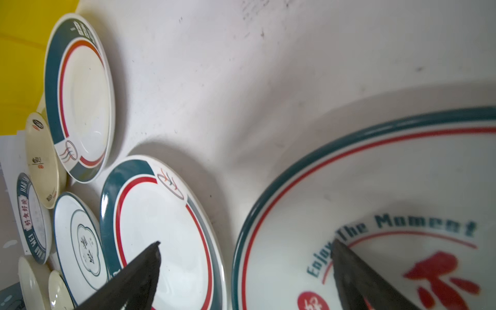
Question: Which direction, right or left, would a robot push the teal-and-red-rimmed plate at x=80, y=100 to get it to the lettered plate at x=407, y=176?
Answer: right

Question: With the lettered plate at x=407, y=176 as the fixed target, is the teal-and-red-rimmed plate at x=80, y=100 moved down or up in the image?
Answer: down

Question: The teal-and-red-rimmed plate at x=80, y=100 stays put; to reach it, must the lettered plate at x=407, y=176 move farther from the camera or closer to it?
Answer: farther

